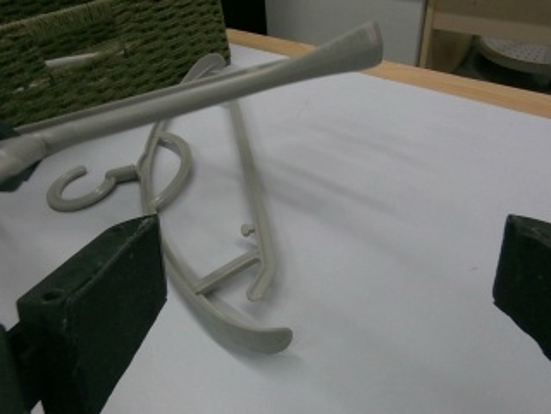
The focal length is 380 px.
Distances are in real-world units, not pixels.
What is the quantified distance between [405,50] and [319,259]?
1409 millimetres

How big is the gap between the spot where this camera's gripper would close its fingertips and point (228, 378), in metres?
0.136

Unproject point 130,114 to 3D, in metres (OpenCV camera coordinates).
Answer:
(-0.089, -0.057, 0.234)

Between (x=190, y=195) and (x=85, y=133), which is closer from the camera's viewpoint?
(x=85, y=133)

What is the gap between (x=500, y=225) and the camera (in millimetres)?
263

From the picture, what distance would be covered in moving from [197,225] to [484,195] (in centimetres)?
22.9

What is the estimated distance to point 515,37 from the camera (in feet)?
3.883

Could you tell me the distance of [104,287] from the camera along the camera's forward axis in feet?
0.229

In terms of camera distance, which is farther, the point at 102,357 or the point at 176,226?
the point at 176,226

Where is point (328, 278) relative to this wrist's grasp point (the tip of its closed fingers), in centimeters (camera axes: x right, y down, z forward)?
(2.0, 4.1, 13.7)

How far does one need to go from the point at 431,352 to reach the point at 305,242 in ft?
0.362

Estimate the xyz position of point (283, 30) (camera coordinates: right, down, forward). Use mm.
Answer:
(37, -806, 1702)

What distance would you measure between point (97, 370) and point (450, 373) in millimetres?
187

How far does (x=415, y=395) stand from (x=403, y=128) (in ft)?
0.845

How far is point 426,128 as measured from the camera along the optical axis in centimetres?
36.3

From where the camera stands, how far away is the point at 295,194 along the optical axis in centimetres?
31.4

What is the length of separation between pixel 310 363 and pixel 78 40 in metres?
0.380

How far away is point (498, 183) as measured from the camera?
0.967ft

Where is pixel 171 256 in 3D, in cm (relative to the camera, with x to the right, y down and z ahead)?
(-7.5, 3.5, 27.4)

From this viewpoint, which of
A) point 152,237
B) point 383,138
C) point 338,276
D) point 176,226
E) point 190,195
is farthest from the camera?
point 383,138

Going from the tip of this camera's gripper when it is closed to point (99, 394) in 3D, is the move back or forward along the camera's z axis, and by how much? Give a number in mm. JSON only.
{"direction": "back", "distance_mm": 43}

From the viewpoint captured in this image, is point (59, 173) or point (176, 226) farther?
point (59, 173)

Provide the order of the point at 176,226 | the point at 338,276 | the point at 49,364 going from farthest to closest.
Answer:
the point at 176,226 → the point at 338,276 → the point at 49,364

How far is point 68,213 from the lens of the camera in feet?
1.086

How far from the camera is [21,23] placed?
0.349m

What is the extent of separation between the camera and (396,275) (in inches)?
9.57

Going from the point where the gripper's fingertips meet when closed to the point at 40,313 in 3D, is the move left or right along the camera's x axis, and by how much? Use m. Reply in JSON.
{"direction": "left", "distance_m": 0.052}
